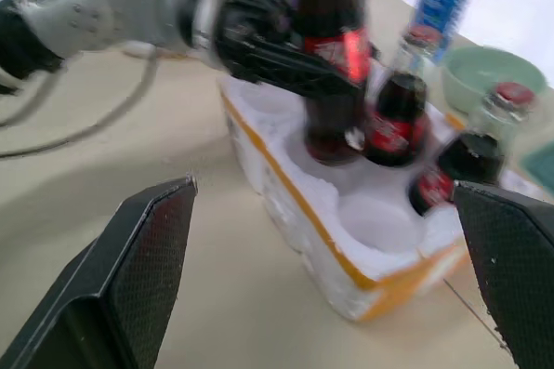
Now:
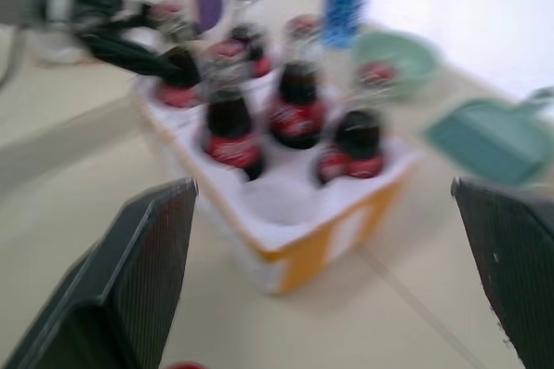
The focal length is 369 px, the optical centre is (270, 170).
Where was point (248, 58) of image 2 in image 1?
hidden
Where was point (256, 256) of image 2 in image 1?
[348, 280]
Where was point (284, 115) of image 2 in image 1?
[383, 131]
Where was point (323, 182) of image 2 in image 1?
[422, 209]
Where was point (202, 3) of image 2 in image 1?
hidden
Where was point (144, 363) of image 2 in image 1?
on the gripper
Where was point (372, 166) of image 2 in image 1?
hidden
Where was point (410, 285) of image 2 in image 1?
hidden
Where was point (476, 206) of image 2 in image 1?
on the gripper
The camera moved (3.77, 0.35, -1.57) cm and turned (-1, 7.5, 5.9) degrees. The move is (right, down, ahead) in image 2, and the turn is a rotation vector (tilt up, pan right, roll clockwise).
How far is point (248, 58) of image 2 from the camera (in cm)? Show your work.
In image 1: hidden, so can't triangulate
Estimated depth ≈ 38.3 cm
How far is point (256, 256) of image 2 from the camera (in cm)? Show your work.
In image 1: (348, 280)
Lens distortion: small
With the camera's turn undone = (348, 280) rotated by (1, -7.5, -5.9) degrees = (309, 265)
Shift in x = 309 − 256 = 53 px
Pixels from centre = 309 − 270 = 39 px
Depth = (focal length × move right − pixels from centre × move ahead) / shift = (369 × 3.77 − 39 × (-1.57)) / 53 = (1391.13 − (-61.23)) / 53 = 1452.36 / 53 = 27.4 cm
